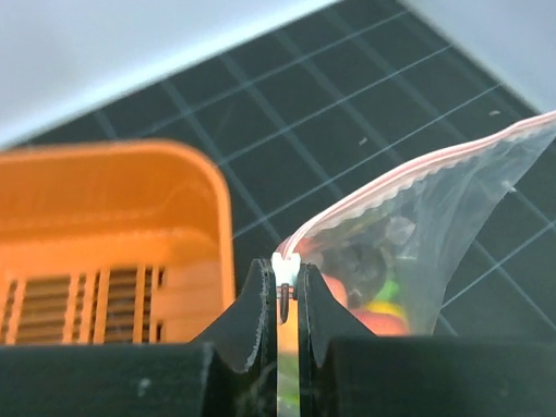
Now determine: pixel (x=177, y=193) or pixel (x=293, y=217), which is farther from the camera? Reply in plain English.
Pixel (x=293, y=217) is further away.

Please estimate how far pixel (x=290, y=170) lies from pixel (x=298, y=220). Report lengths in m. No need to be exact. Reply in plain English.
About 0.08m, straight-line.

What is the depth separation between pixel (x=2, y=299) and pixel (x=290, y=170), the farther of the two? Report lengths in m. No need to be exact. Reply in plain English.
Depth difference is 0.11m.

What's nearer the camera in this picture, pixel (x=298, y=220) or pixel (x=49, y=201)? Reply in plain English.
Pixel (x=49, y=201) is closer.

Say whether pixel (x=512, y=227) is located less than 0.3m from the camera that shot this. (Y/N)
N

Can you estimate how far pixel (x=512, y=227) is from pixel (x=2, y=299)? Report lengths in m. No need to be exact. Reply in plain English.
About 0.62m apart.

